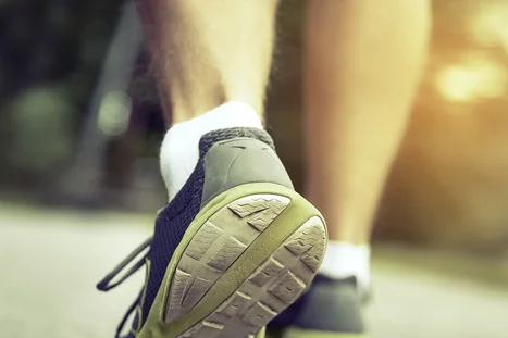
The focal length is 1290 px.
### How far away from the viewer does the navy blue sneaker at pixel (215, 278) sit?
107.7 centimetres

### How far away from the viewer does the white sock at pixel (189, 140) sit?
114.9 centimetres

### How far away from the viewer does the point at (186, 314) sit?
110.5 centimetres

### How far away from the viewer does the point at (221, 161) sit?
109.5 centimetres

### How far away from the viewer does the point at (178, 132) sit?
115.9 centimetres

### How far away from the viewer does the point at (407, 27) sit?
160.5 centimetres

